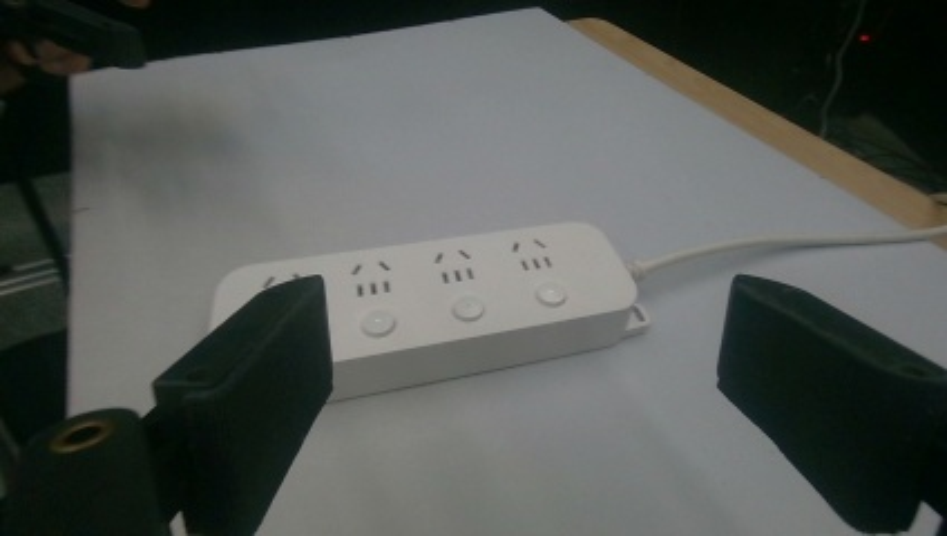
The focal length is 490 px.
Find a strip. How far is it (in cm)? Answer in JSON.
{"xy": [432, 302], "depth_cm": 23.5}
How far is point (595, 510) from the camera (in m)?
0.202
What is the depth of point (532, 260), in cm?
25.9
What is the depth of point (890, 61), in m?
1.461
